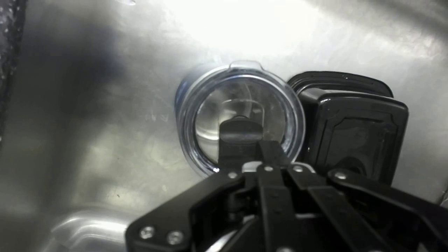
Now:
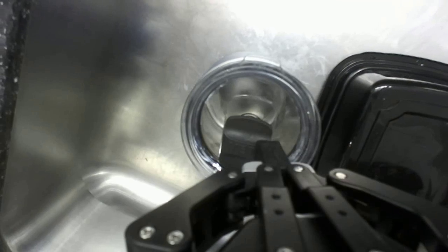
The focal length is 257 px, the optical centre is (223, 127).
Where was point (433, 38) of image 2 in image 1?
[352, 57]
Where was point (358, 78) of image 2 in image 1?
[305, 94]
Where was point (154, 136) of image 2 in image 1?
[125, 170]
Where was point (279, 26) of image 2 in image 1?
[235, 55]
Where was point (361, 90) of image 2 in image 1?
[310, 104]
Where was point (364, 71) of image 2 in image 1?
[308, 87]
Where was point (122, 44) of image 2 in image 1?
[85, 83]
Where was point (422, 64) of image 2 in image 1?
[346, 77]
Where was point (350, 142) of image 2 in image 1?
[308, 148]
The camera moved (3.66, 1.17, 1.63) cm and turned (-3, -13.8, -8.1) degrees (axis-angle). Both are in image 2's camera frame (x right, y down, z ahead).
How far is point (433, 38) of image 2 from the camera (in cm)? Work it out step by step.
Same point in image 1: (352, 57)
Lens distortion: small
With the camera's turn undone = (352, 57) rotated by (3, 13.8, 8.1) degrees = (457, 56)
Parallax in x = 457 − 433 = 24 px
Pixels from centre = 457 − 223 = 234 px
Depth = (focal length × move right − pixels from centre × move ahead) ÷ parallax = (257 × 3.66 − 234 × 1.63) ÷ 24 = (940.62 − 381.42) ÷ 24 = 559.2 ÷ 24 = 23.3 cm
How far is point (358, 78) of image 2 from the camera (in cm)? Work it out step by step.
Same point in image 1: (305, 94)
Lens distortion: small
With the camera's turn undone = (305, 94) rotated by (3, 13.8, 8.1) degrees = (387, 94)
Parallax in x = 387 − 358 = 29 px
Pixels from centre = 387 − 223 = 164 px
Depth = (focal length × move right − pixels from centre × move ahead) ÷ parallax = (257 × 3.66 − 164 × 1.63) ÷ 29 = (940.62 − 267.32) ÷ 29 = 673.3 ÷ 29 = 23.2 cm
